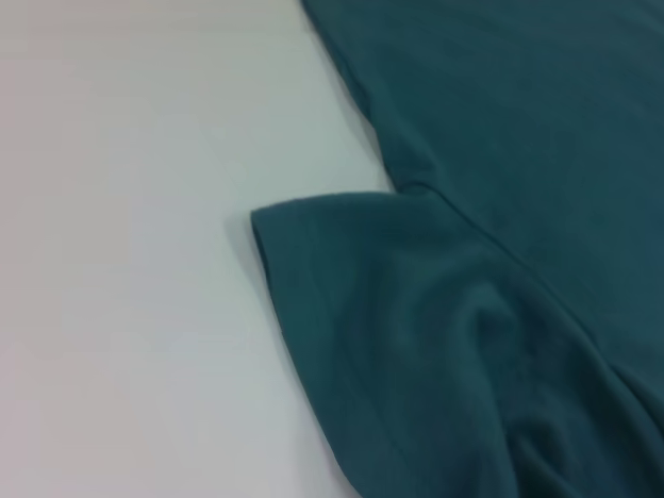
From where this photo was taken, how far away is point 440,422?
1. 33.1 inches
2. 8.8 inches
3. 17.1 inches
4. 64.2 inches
2
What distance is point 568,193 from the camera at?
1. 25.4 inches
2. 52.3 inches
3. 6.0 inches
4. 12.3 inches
4
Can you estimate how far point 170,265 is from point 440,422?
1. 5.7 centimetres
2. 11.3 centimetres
2
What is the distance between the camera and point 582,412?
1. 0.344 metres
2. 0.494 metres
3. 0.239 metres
3
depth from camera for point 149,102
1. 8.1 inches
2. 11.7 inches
2
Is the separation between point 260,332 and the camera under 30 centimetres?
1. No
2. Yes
2
